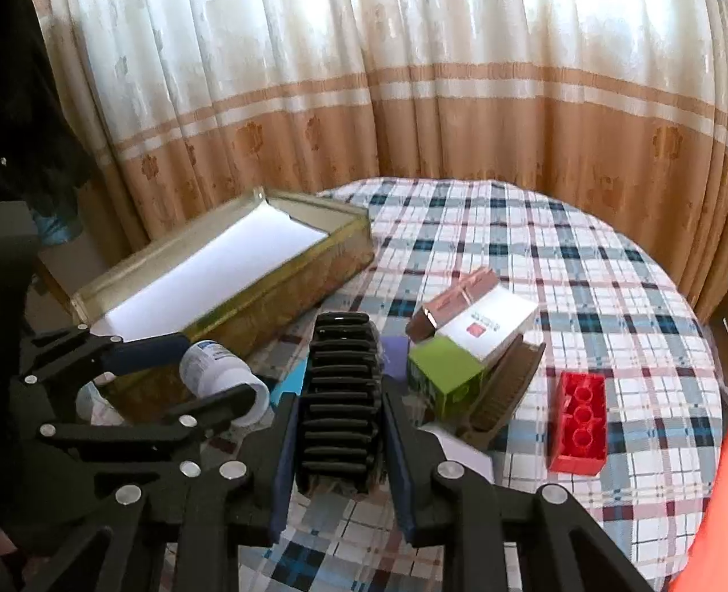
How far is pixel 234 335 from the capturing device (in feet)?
0.816

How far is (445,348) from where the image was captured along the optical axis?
0.215 meters

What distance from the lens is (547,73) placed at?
1.569 feet

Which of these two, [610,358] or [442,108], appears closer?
[610,358]

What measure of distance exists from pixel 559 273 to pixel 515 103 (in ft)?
1.218

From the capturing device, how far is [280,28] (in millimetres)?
531

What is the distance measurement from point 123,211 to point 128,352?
114.0 cm

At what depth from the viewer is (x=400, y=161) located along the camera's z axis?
2.238ft

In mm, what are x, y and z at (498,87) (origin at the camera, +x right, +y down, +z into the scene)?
(241, -367, 507)

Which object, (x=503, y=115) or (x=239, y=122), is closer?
(x=503, y=115)

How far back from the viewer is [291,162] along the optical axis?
0.825m

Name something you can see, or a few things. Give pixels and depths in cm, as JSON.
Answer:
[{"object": "red brick", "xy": [580, 416], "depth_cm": 17.1}, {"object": "plaid cloth", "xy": [534, 261], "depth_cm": 32.5}, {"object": "brown brush", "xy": [500, 393], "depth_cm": 20.3}, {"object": "green-and-white carton", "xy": [475, 348], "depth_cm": 21.9}, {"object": "striped curtain", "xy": [391, 90], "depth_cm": 59.2}, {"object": "brown box", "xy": [454, 296], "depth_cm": 24.1}]

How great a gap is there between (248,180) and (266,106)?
19.3 centimetres

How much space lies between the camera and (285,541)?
14.8 cm

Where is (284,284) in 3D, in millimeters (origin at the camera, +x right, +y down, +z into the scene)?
(-62, -9, 272)

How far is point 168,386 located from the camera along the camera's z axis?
0.214 m

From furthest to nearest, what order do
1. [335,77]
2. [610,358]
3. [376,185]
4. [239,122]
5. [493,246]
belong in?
1. [239,122]
2. [335,77]
3. [376,185]
4. [493,246]
5. [610,358]

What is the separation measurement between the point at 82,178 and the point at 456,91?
86.9cm
